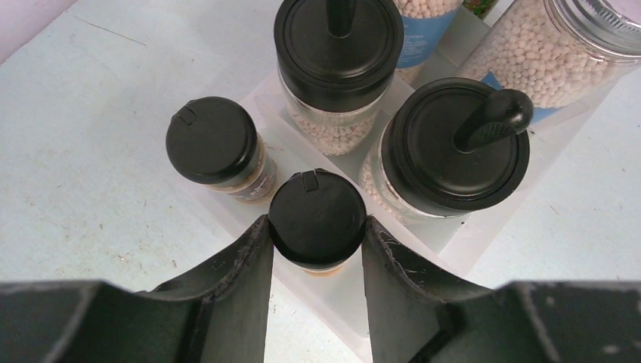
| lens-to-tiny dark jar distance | 0.132 meters |
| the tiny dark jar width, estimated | 0.040 meters |
